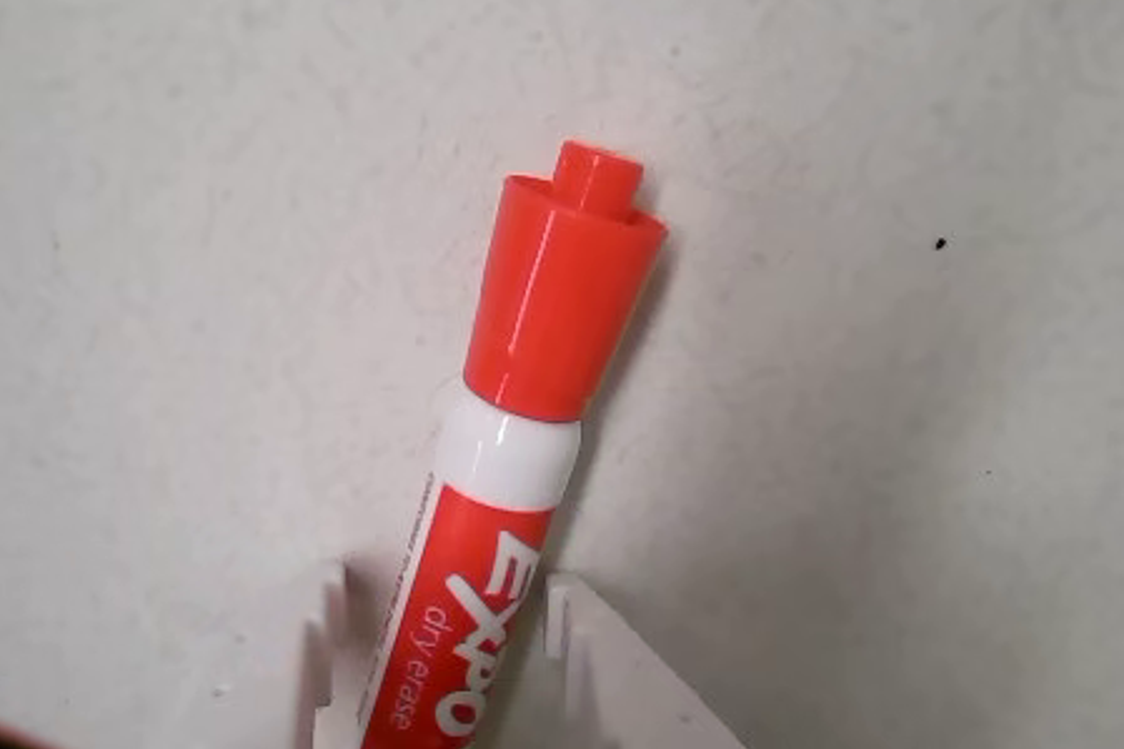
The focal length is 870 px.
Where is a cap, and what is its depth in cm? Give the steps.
Location: (564, 304)
Endpoints: (533, 416), (599, 149)
Size in pixels = √((599 − 533)² + (416 − 149)²) = 275 px
Physical size ≈ 3.3 cm
Depth = focal length × physical size / size in pixels = 870 × 3.3 / 275 = 10.4 cm
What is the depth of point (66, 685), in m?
0.141
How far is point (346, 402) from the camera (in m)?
0.123
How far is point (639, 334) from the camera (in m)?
0.115
